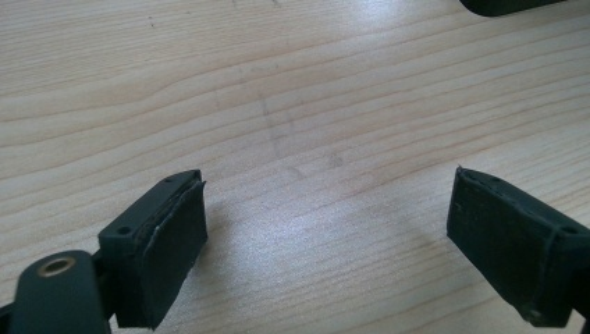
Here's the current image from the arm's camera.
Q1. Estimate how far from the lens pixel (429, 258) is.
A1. The depth is 0.106 meters.

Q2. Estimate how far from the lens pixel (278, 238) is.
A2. The depth is 0.108 meters.

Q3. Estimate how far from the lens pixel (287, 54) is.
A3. The depth is 0.144 meters.

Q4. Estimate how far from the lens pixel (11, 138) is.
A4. The depth is 0.124 meters.

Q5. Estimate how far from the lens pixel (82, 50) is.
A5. The depth is 0.144 meters.

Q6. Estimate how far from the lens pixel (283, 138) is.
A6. The depth is 0.126 meters.

